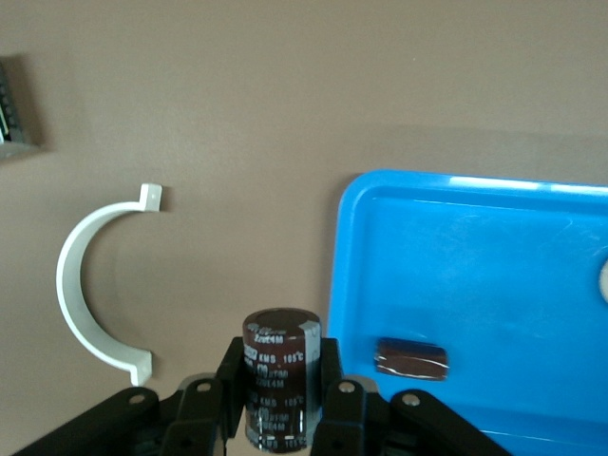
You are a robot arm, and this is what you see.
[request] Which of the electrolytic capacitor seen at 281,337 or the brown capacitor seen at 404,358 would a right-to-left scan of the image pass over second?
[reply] the electrolytic capacitor
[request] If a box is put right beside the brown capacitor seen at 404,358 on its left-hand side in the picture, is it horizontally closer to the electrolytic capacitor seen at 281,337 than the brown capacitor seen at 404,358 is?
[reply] yes
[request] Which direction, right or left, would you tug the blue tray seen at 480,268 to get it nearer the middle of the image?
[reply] left
